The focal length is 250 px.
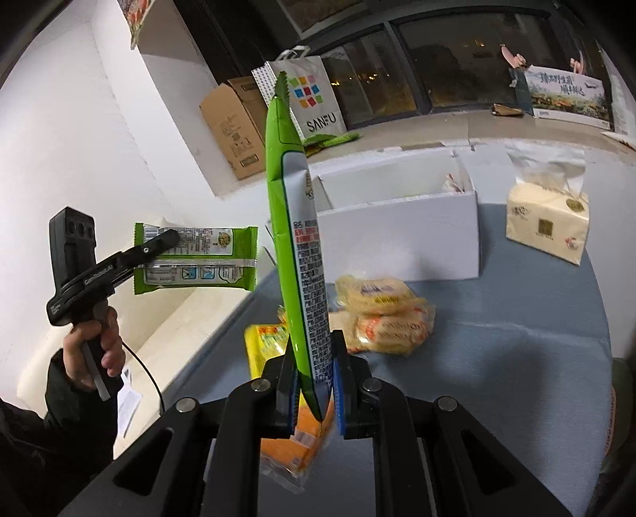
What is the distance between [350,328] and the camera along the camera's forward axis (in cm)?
26.6

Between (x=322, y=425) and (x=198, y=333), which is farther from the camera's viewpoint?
(x=198, y=333)

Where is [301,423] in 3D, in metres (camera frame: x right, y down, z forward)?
(-0.011, 0.143, 0.204)

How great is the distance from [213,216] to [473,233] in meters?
1.053

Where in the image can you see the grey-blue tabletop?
(517, 358)

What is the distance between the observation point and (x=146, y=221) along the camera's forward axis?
1.153 metres

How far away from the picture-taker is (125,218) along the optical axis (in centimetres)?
105.1

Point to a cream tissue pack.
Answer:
(547, 223)

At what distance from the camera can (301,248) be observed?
0.262 feet

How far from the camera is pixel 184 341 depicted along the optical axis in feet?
2.860

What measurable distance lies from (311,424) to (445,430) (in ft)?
0.595

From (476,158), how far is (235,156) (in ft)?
2.819

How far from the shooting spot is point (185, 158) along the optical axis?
2.754 feet

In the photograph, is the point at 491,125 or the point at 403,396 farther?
the point at 491,125

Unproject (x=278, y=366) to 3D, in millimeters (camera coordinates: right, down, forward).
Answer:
(-14, 37, 94)

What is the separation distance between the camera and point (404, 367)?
8.81 inches

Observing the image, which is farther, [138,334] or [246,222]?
[138,334]

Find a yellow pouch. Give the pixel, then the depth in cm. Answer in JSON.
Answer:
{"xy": [264, 346], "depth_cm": 27.3}

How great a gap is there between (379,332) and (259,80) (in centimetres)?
91.9

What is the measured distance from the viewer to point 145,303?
3.470 feet
